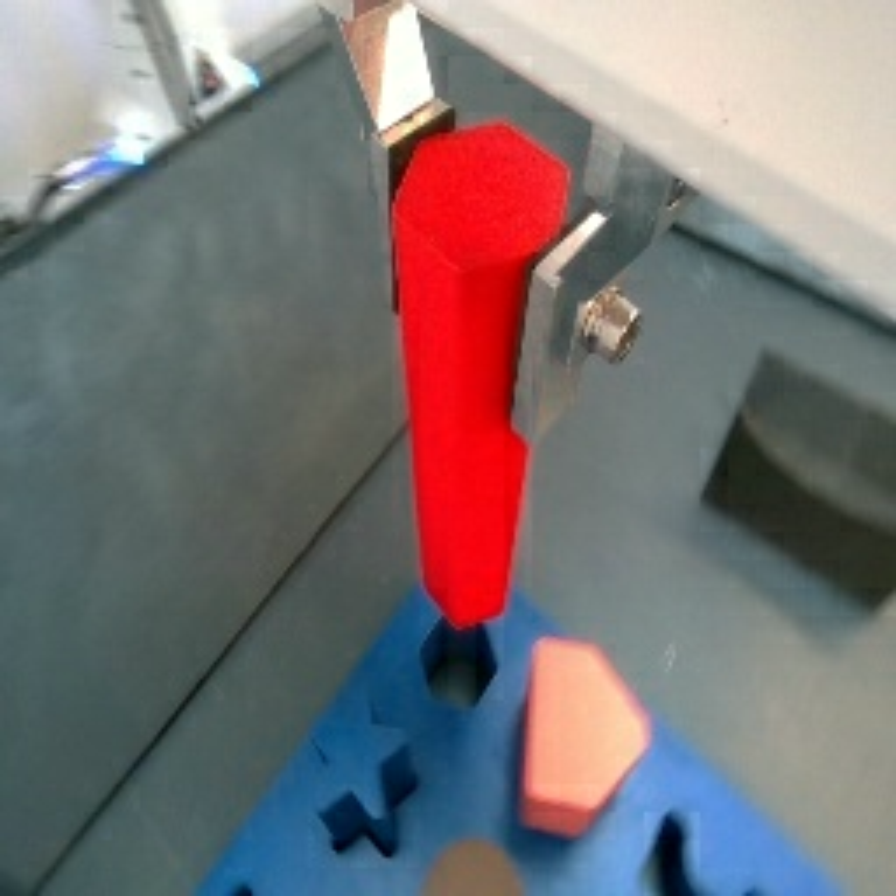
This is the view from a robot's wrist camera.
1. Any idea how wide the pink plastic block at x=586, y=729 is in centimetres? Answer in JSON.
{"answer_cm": 5.2}
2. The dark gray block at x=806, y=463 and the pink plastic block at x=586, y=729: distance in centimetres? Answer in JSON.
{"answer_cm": 28.9}
